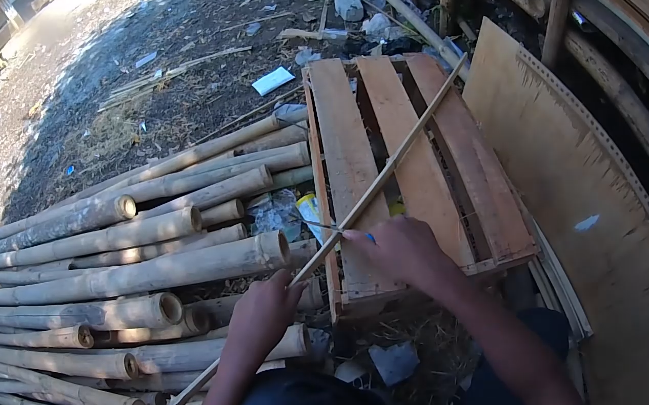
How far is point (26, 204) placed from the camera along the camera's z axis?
1.46 meters

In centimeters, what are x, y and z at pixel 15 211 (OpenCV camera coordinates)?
(-226.0, 13.9, 146.9)

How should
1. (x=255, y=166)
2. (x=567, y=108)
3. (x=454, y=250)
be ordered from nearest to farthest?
(x=454, y=250), (x=567, y=108), (x=255, y=166)

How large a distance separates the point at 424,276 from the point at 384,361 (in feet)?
1.42

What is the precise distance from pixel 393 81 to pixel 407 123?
0.14 metres

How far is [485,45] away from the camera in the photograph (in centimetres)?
78.9

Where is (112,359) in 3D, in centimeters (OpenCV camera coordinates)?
(-48.3, 38.7, 54.9)

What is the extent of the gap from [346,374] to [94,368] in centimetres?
62.9

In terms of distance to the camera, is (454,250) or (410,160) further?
(410,160)

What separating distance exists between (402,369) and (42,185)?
2303 mm

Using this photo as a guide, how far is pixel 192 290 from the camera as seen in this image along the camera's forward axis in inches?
38.38

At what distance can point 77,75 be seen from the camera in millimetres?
2258

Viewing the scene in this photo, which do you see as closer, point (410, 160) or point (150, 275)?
point (410, 160)

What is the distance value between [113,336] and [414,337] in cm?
85.9

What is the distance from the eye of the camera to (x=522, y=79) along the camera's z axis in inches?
26.76

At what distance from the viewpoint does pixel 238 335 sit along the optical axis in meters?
0.34

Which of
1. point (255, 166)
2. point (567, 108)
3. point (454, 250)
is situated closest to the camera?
point (454, 250)

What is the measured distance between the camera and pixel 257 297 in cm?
37.2

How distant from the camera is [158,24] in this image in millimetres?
2281

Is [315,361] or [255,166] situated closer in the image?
[315,361]

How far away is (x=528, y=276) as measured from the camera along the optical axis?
695 millimetres

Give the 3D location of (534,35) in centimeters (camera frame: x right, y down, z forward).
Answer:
(95.9, -70.4, 102.1)

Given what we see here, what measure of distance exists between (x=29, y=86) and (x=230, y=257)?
15.839ft
